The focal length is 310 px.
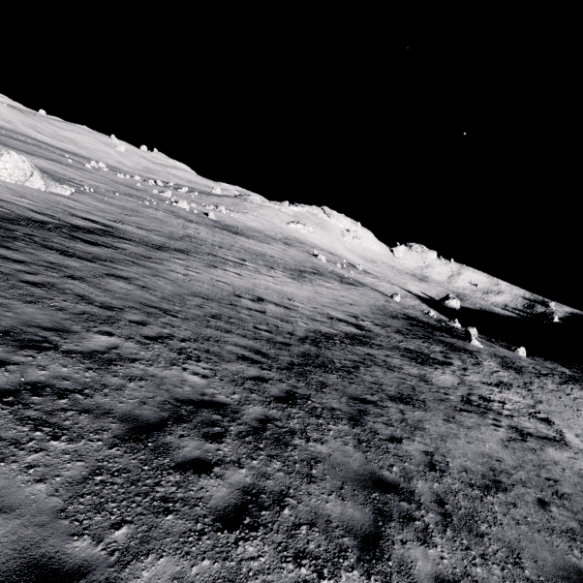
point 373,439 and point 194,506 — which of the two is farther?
point 373,439

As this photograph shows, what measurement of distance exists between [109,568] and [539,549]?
8023 mm

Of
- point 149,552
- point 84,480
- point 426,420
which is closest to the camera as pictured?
point 149,552

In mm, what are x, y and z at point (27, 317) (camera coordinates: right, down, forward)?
(-6308, 623, 7360)

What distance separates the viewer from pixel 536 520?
728cm

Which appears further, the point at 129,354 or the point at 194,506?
the point at 129,354

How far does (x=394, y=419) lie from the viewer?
9825 millimetres

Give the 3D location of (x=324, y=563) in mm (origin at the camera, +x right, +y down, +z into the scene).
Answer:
(455, 3689, 4121)

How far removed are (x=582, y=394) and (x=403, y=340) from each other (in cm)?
1376

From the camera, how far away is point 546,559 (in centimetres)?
605

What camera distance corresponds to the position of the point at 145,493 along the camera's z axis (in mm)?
4114

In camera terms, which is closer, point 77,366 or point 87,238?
point 77,366

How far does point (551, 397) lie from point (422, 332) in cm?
1024

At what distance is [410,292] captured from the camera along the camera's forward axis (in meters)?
75.0

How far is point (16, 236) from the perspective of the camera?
12793 mm

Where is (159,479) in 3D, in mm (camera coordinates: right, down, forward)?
(-1910, 2728, 4407)

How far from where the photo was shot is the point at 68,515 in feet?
11.4

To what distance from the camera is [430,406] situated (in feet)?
41.0

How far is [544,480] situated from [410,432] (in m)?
4.77

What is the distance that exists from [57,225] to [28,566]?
1899cm

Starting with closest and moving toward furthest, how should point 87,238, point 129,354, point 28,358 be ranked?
point 28,358 < point 129,354 < point 87,238

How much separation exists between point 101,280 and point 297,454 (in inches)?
393

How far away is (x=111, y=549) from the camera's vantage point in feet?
10.8
